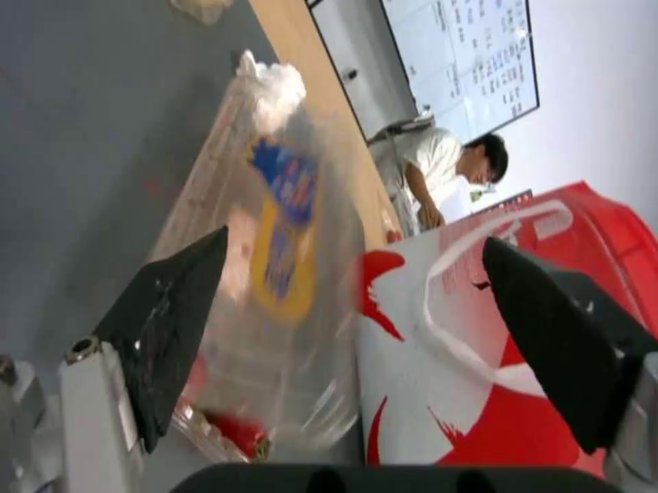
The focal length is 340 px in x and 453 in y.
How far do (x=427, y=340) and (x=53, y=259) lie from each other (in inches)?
11.29

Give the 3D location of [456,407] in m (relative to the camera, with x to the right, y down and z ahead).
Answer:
(0.109, 0.101, 0.284)

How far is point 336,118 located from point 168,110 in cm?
43.4

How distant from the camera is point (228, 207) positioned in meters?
0.238

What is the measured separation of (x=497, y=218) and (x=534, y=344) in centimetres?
25.2

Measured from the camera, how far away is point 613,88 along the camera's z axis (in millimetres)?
2573

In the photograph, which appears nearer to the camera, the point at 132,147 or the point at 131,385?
the point at 131,385

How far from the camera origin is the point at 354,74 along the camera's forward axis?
10.462 feet

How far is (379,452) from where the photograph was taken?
0.328m

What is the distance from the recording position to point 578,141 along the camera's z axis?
110.37 inches

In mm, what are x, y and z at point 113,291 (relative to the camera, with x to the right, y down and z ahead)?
(-104, 15, 161)

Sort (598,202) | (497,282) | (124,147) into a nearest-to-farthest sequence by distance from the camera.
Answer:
(497,282) → (124,147) → (598,202)

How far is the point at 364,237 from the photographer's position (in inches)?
23.26

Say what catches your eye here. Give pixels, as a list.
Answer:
- clear tray [275, 274]

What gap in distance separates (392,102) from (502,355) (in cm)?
331.5

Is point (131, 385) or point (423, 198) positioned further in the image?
point (423, 198)

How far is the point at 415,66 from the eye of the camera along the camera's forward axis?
2.941 metres

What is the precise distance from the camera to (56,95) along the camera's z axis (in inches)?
6.27
